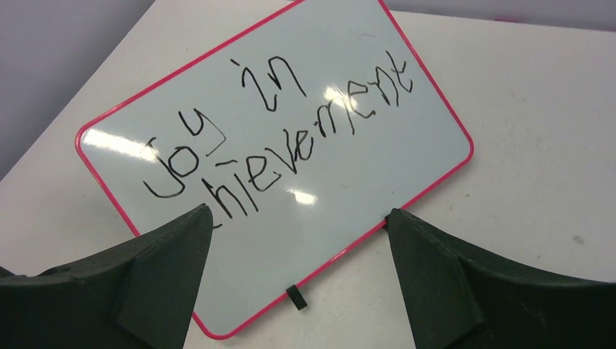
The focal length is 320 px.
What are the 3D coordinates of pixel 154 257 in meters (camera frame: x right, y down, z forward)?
(-0.044, 0.024, 0.091)

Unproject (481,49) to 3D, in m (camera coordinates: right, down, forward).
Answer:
(0.306, -0.218, 0.544)

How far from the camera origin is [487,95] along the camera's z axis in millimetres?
498

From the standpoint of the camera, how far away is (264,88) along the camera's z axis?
15.27 inches

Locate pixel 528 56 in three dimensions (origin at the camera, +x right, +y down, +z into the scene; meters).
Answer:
(0.372, -0.197, 0.520)

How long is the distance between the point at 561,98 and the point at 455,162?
0.721 ft

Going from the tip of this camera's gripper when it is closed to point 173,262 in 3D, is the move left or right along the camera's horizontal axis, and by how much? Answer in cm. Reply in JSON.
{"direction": "left", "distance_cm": 4.1}

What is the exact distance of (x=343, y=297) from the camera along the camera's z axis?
1.297ft

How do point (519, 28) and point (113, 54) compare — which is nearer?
point (519, 28)

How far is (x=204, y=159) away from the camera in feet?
1.23

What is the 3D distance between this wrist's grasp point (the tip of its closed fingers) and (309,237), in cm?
24.7

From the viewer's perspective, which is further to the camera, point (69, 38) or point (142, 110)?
point (69, 38)

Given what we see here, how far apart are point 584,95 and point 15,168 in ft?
3.28

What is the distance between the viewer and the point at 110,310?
0.07 metres

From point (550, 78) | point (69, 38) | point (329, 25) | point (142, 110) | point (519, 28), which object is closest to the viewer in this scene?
point (142, 110)

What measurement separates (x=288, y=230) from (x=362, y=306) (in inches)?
5.14

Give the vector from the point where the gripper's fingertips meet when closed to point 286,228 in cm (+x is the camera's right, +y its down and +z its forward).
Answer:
(-2.0, 4.8, 23.6)

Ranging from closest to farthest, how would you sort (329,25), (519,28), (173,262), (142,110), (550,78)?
1. (173,262)
2. (142,110)
3. (329,25)
4. (550,78)
5. (519,28)

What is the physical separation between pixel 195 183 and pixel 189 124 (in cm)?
7.0

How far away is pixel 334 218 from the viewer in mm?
394

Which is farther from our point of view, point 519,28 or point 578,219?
point 519,28

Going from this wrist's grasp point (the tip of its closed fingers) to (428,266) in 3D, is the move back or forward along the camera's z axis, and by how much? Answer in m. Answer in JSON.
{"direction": "back", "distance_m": 0.050}

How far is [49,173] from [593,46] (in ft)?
3.19

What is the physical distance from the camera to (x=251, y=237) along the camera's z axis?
0.38 m

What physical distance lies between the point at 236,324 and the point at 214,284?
0.179ft

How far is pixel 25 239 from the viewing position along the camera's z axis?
1.710 ft

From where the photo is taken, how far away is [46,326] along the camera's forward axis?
54 millimetres
